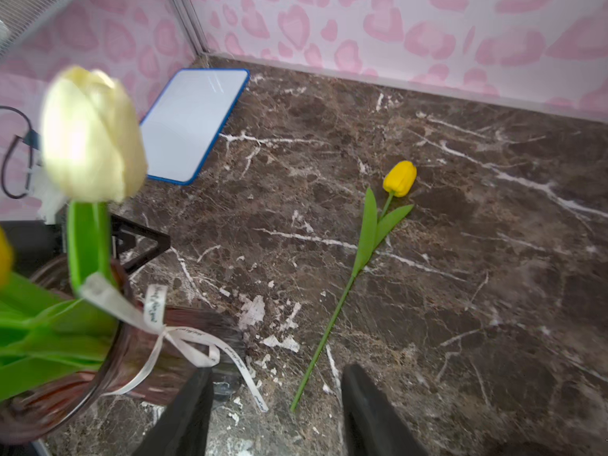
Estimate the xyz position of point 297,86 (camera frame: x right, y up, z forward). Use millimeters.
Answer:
(-16, 264, 538)

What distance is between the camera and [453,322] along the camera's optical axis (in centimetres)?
31.5

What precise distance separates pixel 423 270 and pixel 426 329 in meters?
0.07

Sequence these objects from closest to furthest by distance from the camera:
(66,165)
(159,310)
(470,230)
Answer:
1. (66,165)
2. (159,310)
3. (470,230)

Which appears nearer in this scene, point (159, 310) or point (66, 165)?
point (66, 165)

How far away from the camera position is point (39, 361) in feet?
0.42

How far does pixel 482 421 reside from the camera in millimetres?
274

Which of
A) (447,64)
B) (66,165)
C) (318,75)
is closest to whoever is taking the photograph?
(66,165)

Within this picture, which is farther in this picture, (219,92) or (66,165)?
(219,92)

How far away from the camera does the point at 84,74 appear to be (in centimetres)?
8.5

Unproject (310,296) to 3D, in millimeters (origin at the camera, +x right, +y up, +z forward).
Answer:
(6, -82, 346)

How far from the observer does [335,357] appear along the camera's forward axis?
311mm

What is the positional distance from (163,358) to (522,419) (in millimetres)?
328

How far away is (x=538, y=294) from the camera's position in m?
0.32

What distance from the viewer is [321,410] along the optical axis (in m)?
0.29

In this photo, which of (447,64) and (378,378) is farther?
(447,64)

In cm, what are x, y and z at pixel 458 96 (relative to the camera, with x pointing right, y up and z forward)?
(24.5, 19.8, 46.6)

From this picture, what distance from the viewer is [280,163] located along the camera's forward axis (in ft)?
1.49

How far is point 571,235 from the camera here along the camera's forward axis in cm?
34.4

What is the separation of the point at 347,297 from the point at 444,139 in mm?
273

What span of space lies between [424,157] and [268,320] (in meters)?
0.32

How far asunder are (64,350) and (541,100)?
2.054ft

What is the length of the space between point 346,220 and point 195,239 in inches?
9.32
